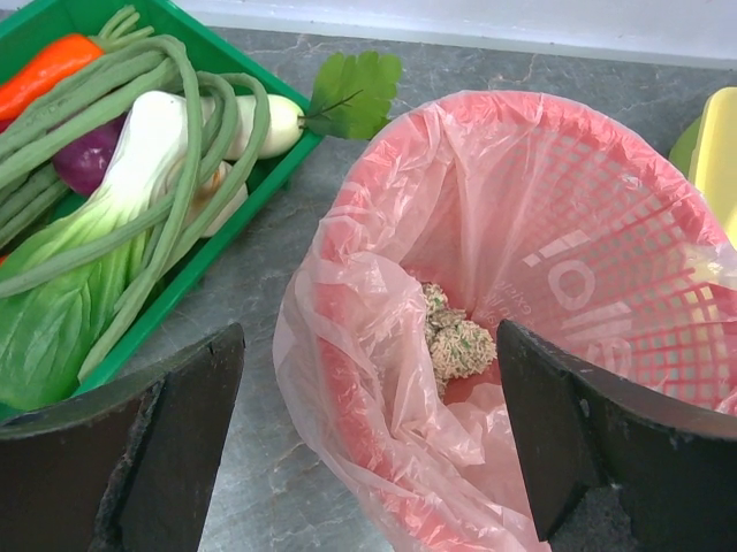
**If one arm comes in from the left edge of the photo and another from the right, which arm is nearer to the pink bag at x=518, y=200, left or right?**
right

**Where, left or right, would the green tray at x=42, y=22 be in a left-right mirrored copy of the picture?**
right

